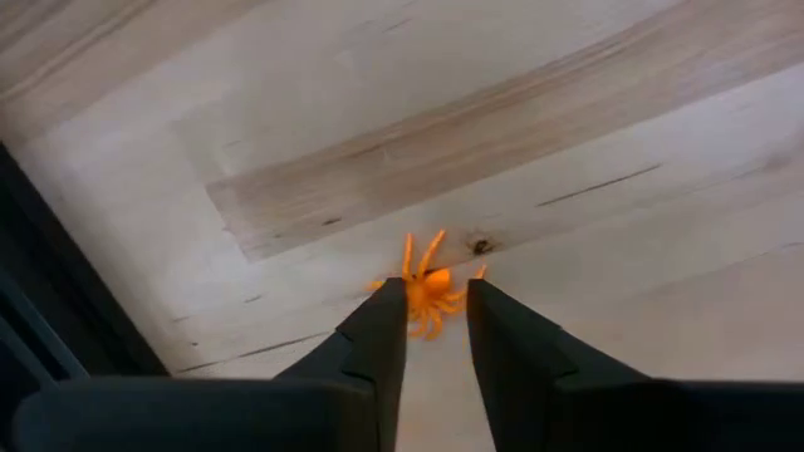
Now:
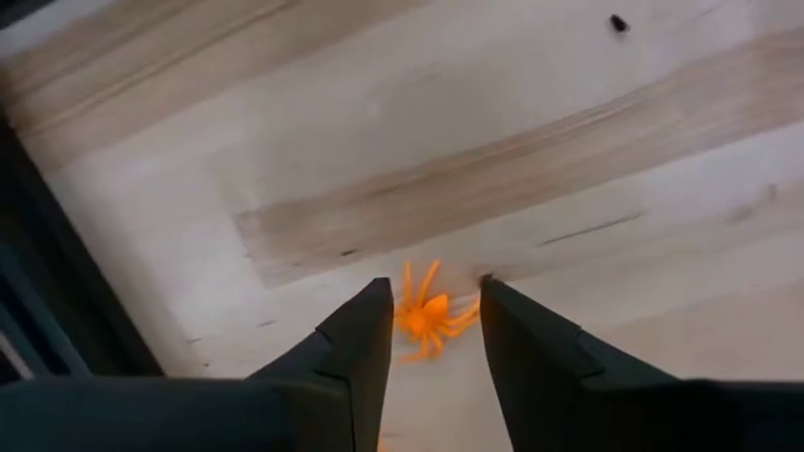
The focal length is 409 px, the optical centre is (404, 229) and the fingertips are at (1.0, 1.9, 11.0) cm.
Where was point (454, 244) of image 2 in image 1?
[444, 207]
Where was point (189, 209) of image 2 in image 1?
[161, 181]
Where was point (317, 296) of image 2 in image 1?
[303, 269]
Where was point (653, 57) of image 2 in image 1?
out of view
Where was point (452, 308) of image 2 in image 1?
[453, 281]
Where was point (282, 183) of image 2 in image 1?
[256, 148]
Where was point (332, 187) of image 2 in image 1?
[309, 150]
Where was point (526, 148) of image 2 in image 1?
[516, 97]
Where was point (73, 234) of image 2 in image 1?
[47, 214]
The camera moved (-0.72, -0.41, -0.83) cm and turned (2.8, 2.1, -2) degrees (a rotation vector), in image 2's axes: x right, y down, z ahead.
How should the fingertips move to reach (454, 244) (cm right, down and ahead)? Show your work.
Match in image 1: (444, 207)
Lens distortion: small
Without the rotation = (444, 207) rotated by (-2.8, -2.1, 2) degrees = (429, 228)
Parallax in x = 429 - 454 = -25 px
Pixels from centre = 429 - 404 = 25 px
Depth = (focal length * move right - pixels from centre * move ahead) / parallax = (409 * (-0.72) - 25 * (-0.83)) / (-25) = (-294.48 - (-20.75)) / (-25) = -273.73 / (-25) = 10.9 cm
Right of the camera = (x - centre x) * depth / focal length = (454 - 404) * 10.9 / 409 = 1.3 cm
Down from the camera = (y - centre y) * depth / focal length = (244 - 229) * 10.9 / 409 = 0.4 cm
Offset = (right, down, depth) - fingertips = (1.3, 0.4, 10.9) - (1.0, 1.9, 11.0) = (0.3, -1.5, -0.1) cm
Between the fingers? maybe
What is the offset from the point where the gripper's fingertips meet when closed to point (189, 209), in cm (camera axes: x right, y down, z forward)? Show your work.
Match in image 1: (161, 181)
Lens distortion: small
Without the rotation = (161, 181) rotated by (-2.8, -2.1, 2) degrees = (143, 191)
Parallax in x = 143 - 189 = -46 px
Pixels from centre = 143 - 404 = -261 px
Depth = (focal length * move right - pixels from centre * move ahead) / parallax = (409 * (-0.72) - (-261) * (-0.83)) / (-46) = (-294.48 - 216.63) / (-46) = -511.11 / (-46) = 11.1 cm
Right of the camera = (x - centre x) * depth / focal length = (189 - 404) * 11.1 / 409 = -5.8 cm
Down from the camera = (y - centre y) * depth / focal length = (209 - 229) * 11.1 / 409 = -0.5 cm
Offset = (right, down, depth) - fingertips = (-5.8, -0.5, 11.1) - (1.0, 1.9, 11.0) = (-6.8, -2.4, 0.1) cm
Between the fingers? no
